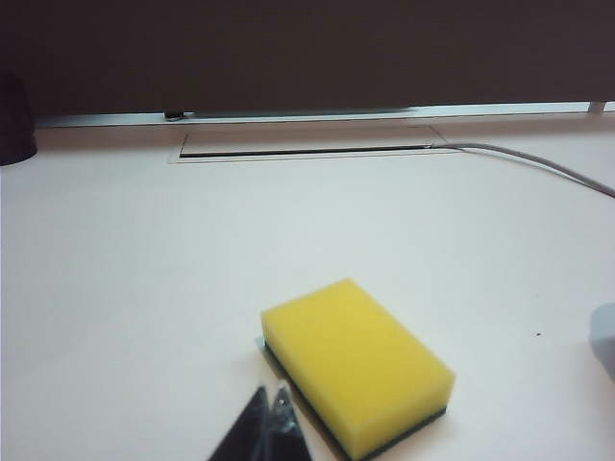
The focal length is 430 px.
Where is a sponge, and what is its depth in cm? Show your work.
Location: (375, 384)
Opposite edges: (311, 294), (412, 431)
Apparent span = sqrt((412 - 311)**2 + (431 - 294)**2) = 170 px
Actual span ~ 10.3 cm
Distance from the camera = focal length * actual span / apparent span = 430 * 10.3 / 170 = 26.1 cm
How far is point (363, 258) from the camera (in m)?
0.39
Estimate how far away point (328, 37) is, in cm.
63.4
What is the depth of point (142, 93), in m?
0.66
